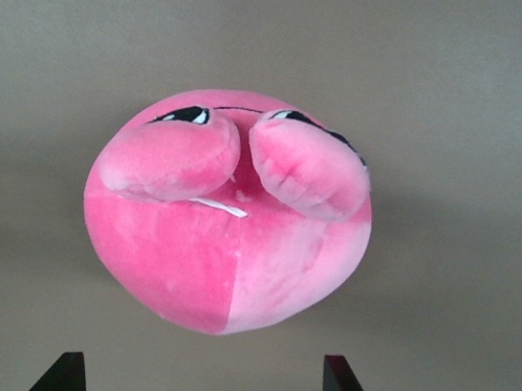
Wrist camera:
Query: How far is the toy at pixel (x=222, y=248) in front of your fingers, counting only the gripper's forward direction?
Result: 4.4 cm or so.
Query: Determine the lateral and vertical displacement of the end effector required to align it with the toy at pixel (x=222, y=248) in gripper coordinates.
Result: Move 0.5 cm right and 3.9 cm up.
